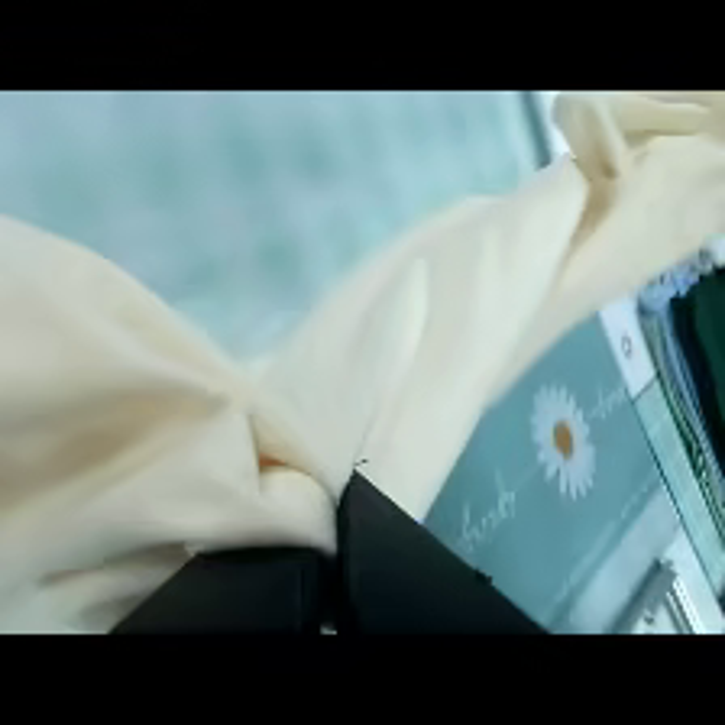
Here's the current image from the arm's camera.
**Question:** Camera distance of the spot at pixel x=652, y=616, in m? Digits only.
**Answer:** 0.813

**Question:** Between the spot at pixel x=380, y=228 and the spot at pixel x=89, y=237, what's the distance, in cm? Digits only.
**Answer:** 27.9

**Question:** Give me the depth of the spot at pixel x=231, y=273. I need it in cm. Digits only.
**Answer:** 56.8

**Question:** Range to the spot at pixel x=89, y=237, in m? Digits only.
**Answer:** 0.495

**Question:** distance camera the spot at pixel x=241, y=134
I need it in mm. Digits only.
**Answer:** 598

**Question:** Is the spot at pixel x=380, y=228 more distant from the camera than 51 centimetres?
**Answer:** yes

